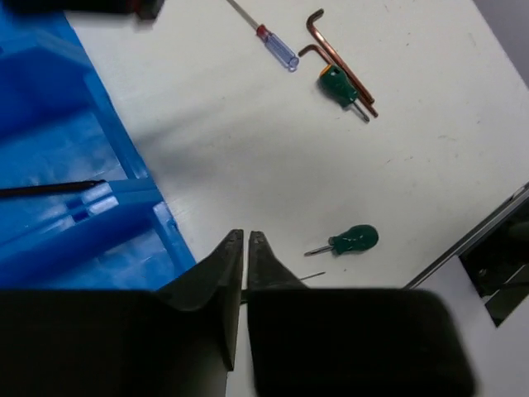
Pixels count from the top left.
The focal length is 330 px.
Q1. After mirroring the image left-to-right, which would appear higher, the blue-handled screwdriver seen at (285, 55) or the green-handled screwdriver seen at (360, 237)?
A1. the blue-handled screwdriver

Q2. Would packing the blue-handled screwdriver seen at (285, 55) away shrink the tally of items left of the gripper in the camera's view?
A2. no

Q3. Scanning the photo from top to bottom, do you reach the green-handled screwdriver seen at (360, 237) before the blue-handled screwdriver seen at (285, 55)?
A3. no

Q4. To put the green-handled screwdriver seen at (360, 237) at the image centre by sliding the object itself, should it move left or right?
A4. left

